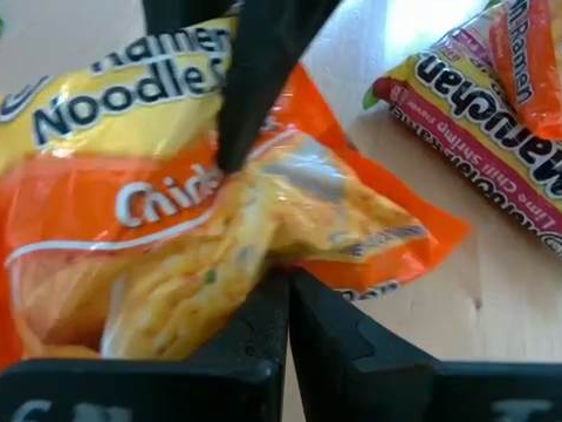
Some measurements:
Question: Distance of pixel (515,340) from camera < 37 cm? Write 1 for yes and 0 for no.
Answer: 1

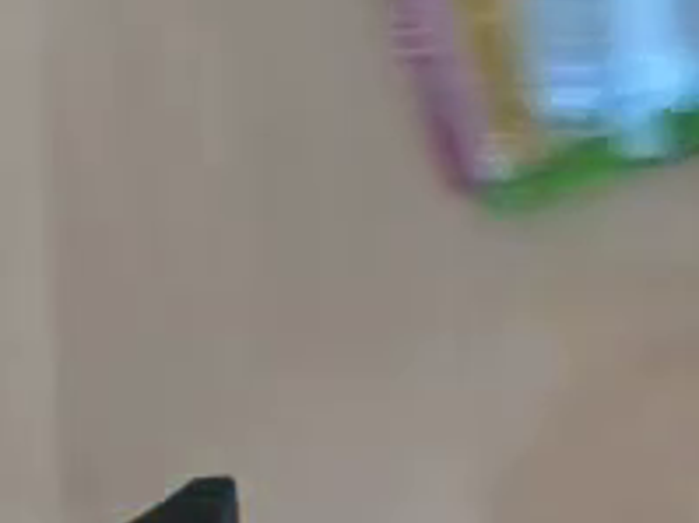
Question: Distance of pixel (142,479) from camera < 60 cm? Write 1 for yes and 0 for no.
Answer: 1

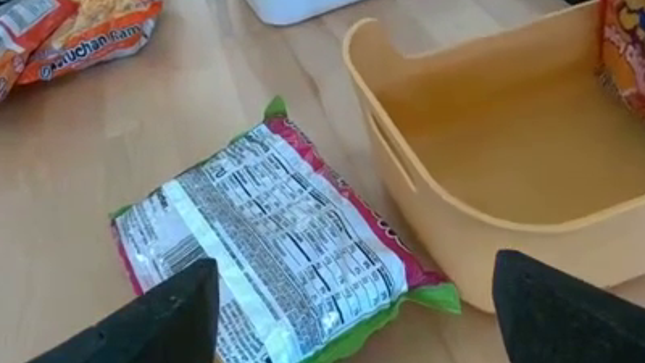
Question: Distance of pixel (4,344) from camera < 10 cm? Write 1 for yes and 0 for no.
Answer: 0

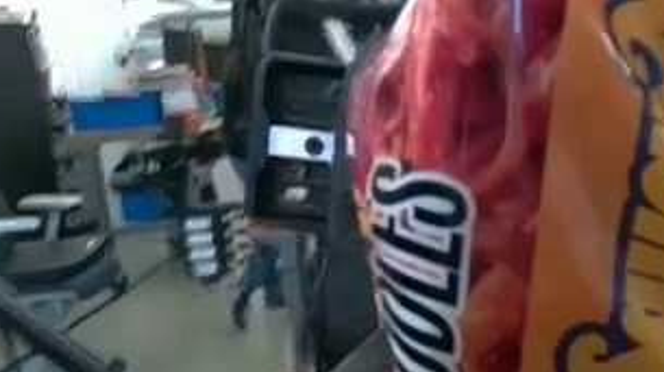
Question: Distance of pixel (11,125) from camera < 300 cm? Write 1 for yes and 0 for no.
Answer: 0

